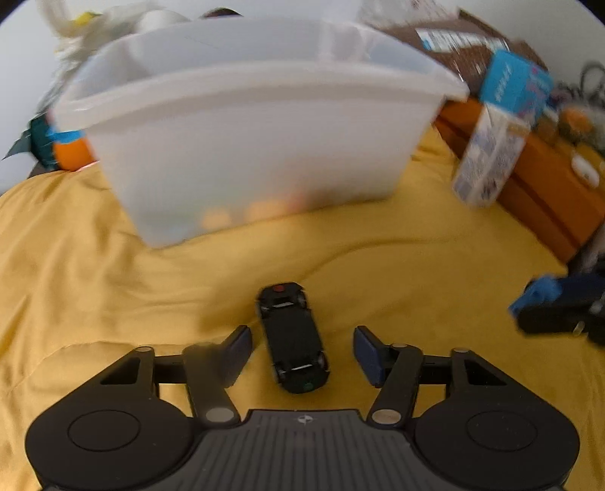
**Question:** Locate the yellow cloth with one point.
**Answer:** x=378, y=257

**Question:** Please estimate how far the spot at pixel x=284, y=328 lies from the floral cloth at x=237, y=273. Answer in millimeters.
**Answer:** I can't tell, because I don't see any floral cloth.

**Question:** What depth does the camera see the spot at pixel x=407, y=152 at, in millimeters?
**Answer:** 211mm.

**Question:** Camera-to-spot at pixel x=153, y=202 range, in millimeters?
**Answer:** Looks like 160mm.

